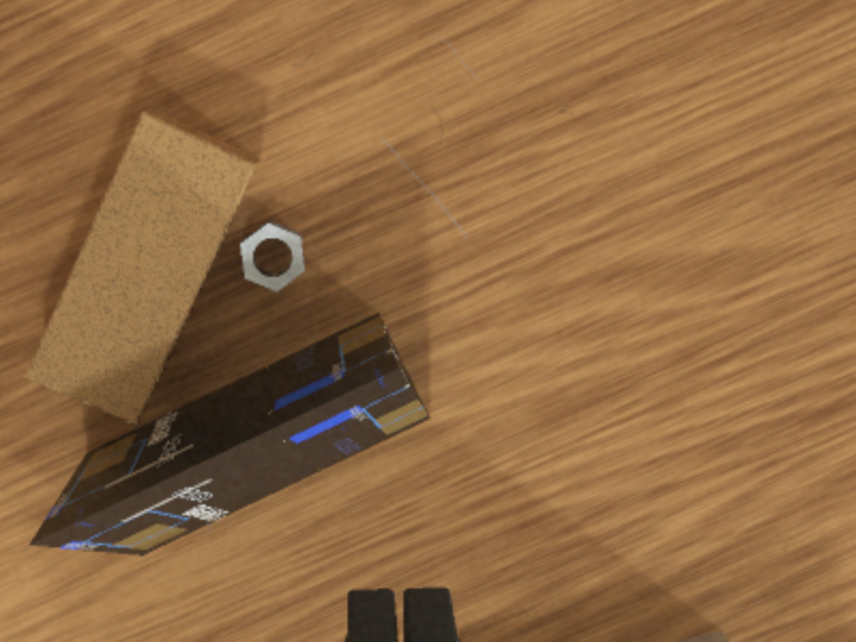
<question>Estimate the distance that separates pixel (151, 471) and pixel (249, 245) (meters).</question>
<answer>0.08 m.</answer>
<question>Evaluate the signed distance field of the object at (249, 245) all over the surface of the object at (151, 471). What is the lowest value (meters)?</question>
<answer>0.02 m.</answer>
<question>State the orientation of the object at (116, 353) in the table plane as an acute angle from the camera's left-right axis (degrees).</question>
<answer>64 degrees.</answer>
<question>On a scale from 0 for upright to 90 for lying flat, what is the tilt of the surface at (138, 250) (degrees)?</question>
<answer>90 degrees.</answer>
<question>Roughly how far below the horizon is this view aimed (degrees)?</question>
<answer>77 degrees.</answer>
